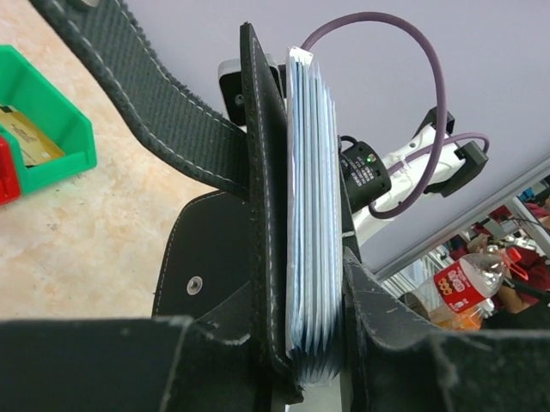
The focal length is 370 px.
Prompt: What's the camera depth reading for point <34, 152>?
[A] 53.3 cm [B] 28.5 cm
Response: [A] 53.3 cm

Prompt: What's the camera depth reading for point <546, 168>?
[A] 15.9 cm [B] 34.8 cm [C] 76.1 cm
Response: [C] 76.1 cm

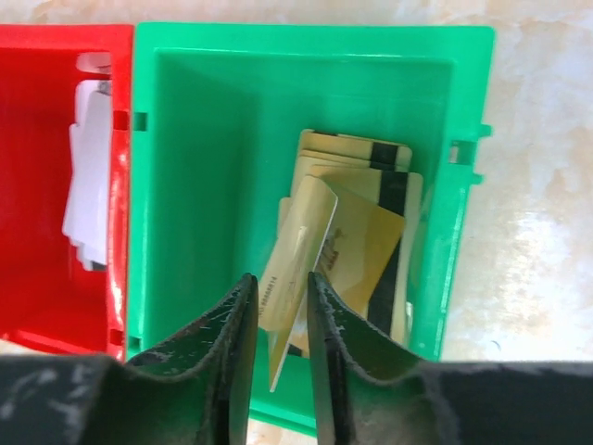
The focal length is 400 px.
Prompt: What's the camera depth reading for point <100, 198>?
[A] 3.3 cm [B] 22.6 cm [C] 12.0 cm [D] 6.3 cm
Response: [B] 22.6 cm

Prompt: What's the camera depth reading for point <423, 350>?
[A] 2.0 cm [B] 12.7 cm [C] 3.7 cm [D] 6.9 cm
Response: [B] 12.7 cm

